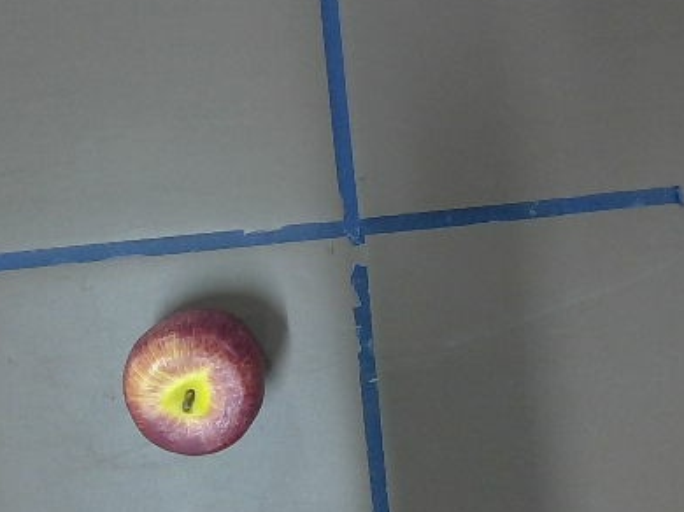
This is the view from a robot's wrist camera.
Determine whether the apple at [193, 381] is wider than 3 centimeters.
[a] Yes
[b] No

[a]

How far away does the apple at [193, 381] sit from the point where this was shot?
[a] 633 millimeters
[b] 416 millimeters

[b]

